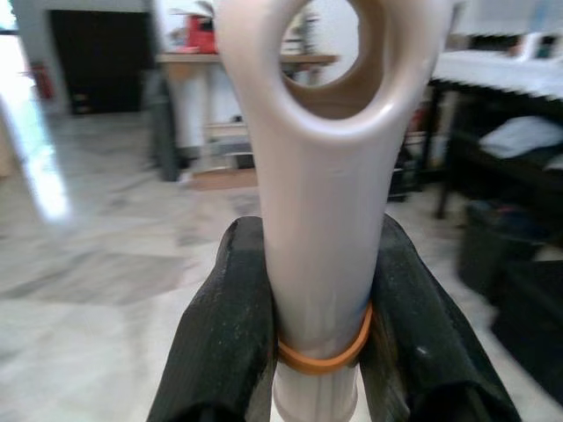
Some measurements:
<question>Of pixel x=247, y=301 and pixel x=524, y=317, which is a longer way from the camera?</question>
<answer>pixel x=524, y=317</answer>
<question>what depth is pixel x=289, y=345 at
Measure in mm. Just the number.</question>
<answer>70</answer>
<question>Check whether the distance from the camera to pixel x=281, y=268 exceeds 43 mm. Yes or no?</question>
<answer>Yes.</answer>
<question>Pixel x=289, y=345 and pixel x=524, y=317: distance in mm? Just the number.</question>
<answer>1146</answer>
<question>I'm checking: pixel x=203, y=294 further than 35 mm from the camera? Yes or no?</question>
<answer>Yes.</answer>
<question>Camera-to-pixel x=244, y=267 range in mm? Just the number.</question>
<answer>69</answer>
